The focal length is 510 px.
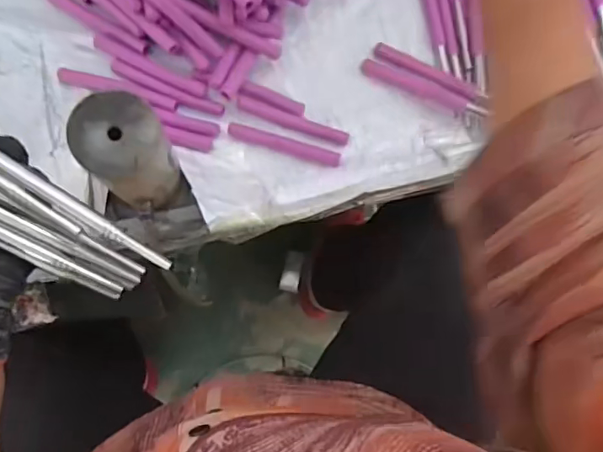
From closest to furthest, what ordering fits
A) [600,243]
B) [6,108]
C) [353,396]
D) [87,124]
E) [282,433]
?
1. [600,243]
2. [282,433]
3. [87,124]
4. [353,396]
5. [6,108]

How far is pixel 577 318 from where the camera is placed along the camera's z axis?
263 millimetres

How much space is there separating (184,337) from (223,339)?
2.98 inches

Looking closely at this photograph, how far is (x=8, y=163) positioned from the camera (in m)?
0.286

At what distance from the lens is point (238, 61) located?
0.480 m

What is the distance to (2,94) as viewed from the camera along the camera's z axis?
47.8cm

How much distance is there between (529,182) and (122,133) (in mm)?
261

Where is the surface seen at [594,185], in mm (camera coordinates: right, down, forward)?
(151, -20, 261)

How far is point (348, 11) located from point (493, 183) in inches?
11.31

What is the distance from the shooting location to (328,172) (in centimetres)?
48.0

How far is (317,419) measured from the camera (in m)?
0.309

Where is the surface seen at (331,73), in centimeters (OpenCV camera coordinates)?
(2.9, -14.5, 50.1)

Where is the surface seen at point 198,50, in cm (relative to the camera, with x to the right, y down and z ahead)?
(-9.1, -15.5, 46.8)

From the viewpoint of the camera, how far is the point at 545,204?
0.894ft

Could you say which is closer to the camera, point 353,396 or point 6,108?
point 353,396

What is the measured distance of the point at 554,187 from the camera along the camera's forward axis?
0.881 feet

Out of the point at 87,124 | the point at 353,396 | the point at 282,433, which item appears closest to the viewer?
the point at 282,433

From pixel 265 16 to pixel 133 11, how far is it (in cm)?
11.3

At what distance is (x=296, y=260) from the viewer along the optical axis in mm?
984

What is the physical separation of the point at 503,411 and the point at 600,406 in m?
0.081

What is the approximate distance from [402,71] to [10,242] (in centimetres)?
37.1

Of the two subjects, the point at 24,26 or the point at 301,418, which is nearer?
the point at 301,418
